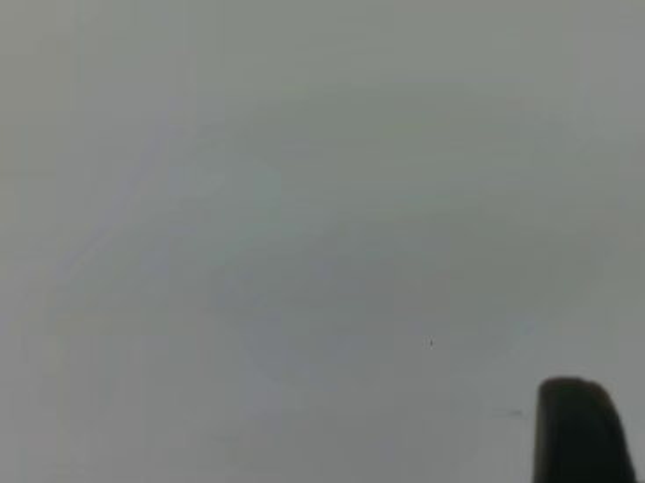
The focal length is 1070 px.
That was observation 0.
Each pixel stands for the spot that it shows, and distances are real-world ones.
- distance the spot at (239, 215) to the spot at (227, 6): 12.5cm
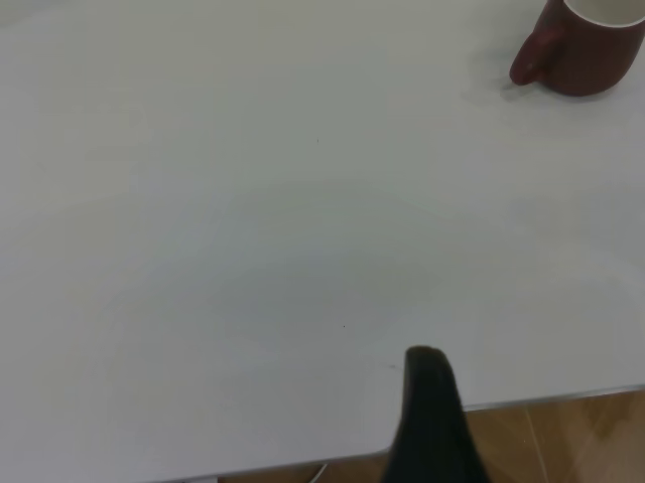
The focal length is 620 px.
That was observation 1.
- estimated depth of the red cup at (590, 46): 52.8cm
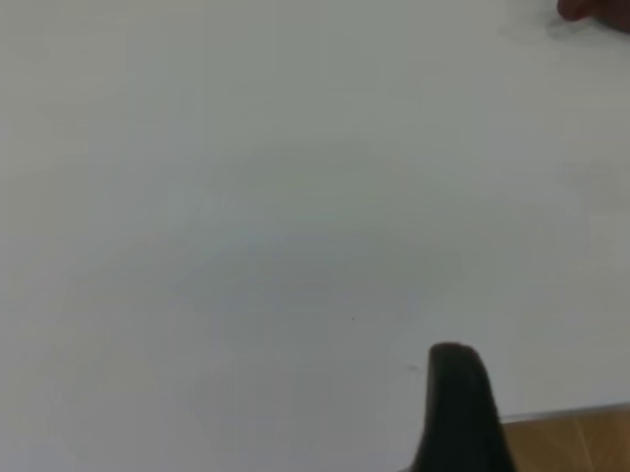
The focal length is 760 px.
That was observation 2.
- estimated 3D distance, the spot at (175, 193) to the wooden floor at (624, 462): 117.4cm
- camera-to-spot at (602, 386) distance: 47.4cm
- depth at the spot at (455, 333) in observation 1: 49.3cm
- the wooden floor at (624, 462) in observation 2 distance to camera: 139.9cm
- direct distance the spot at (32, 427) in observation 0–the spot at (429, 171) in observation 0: 21.9cm
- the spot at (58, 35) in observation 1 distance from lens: 63.4cm
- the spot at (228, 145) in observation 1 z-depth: 57.3cm
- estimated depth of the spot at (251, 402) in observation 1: 47.2cm
